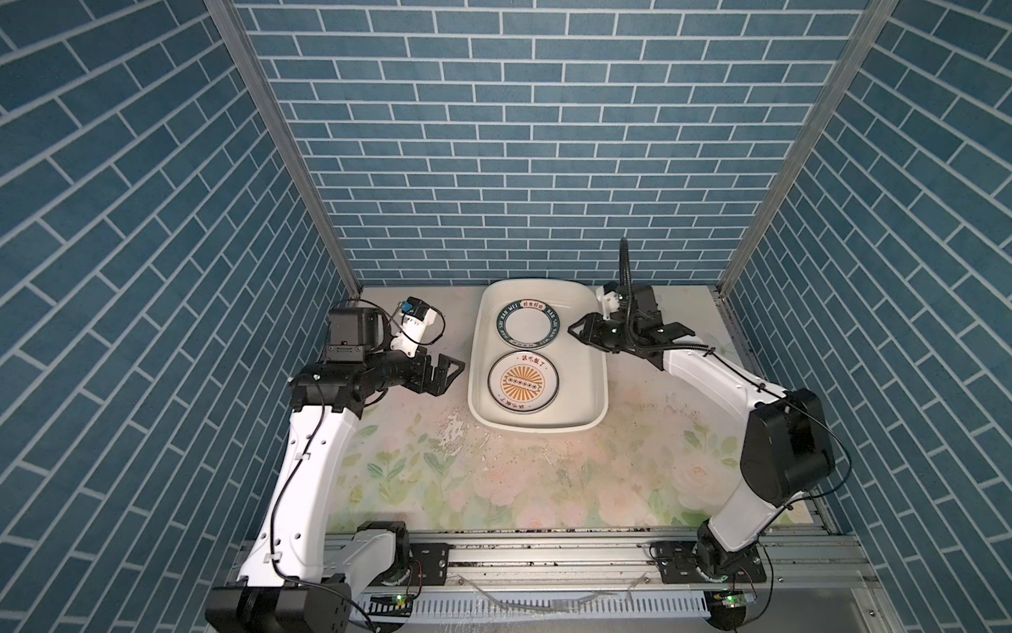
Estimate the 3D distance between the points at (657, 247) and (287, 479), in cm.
106.3
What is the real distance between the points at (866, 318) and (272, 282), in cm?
123.7
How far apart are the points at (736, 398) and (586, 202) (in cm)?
67.8
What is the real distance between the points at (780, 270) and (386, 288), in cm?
114.6
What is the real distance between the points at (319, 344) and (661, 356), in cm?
90.1
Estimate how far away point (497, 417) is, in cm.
94.7
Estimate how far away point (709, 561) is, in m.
0.664
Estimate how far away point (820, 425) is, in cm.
46.1
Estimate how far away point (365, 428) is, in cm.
93.3
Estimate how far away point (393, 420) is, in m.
0.950
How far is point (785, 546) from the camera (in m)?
0.787
